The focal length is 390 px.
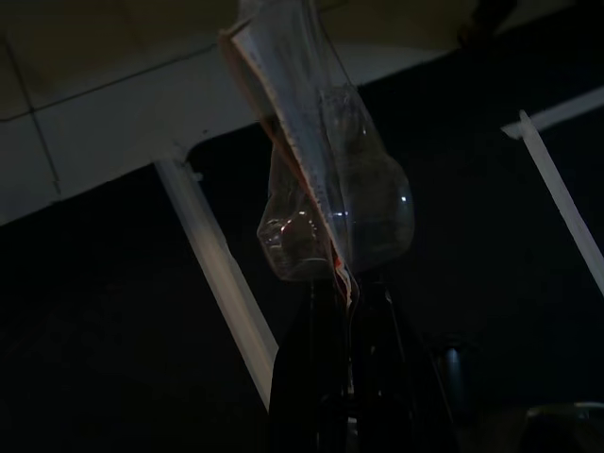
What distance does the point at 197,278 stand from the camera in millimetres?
628

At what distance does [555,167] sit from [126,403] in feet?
2.85

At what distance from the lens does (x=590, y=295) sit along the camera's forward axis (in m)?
0.69

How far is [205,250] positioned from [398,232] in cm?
56.7

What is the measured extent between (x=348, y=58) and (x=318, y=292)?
2.495 ft

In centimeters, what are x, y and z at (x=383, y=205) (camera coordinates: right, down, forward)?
(2.2, -0.5, 10.7)

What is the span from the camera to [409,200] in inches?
4.44

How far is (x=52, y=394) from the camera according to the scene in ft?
1.90

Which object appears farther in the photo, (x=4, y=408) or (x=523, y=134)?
(x=523, y=134)

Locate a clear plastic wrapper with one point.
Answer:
[330,189]

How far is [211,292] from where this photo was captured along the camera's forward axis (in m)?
0.63

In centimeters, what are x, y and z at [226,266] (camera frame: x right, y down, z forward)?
(-13.1, 7.1, 63.7)

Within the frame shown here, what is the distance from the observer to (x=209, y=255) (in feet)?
2.09

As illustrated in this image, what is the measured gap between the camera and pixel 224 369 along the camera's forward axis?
1.983 feet

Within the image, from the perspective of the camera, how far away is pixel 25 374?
0.58 m

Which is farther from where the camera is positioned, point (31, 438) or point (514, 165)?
point (514, 165)

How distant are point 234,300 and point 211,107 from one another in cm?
34.8

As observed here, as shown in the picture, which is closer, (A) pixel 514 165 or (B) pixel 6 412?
(B) pixel 6 412
